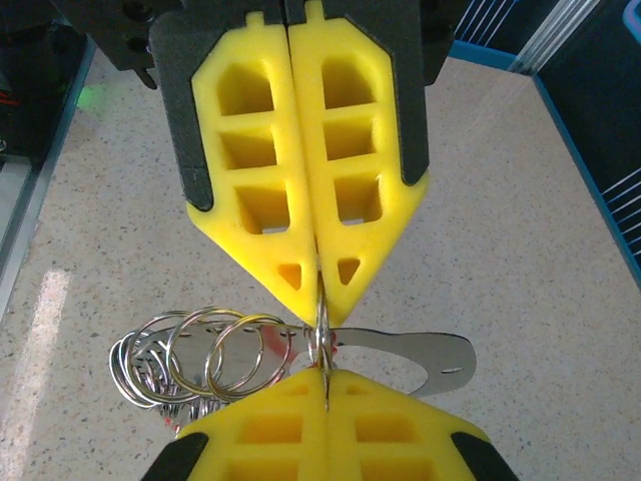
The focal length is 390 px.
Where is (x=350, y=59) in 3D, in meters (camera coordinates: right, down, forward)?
(0.006, -0.037, 0.077)

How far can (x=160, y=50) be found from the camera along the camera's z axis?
74mm

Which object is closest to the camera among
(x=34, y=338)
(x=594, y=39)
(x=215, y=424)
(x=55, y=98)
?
(x=215, y=424)

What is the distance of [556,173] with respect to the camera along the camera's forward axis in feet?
1.962

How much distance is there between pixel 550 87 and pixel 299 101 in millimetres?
844

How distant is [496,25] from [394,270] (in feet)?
1.915

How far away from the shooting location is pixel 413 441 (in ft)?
0.218

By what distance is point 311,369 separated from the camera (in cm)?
9.0

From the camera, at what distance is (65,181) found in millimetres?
363

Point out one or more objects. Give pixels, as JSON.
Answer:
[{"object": "keyring", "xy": [215, 351]}, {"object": "flat metal blade", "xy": [421, 363]}]

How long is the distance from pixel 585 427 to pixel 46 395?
0.483 meters

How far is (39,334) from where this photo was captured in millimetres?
295

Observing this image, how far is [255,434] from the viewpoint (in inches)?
2.84

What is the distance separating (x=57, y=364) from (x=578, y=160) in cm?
74.6

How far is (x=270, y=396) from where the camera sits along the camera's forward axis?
7.7 centimetres

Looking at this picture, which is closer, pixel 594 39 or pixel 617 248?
pixel 617 248

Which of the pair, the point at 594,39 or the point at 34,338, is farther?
the point at 594,39

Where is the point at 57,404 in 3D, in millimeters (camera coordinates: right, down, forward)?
(-189, 114, 277)
